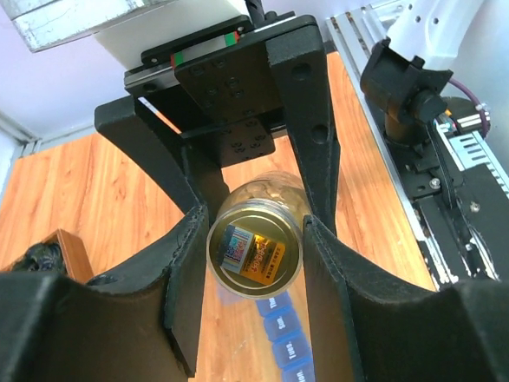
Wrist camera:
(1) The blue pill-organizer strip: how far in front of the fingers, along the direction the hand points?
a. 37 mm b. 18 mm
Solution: a. 37 mm
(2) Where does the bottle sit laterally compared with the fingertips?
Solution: Left: 2 mm.
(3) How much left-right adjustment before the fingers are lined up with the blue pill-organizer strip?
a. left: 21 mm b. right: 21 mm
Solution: b. right: 21 mm
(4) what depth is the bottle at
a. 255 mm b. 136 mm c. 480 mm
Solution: b. 136 mm
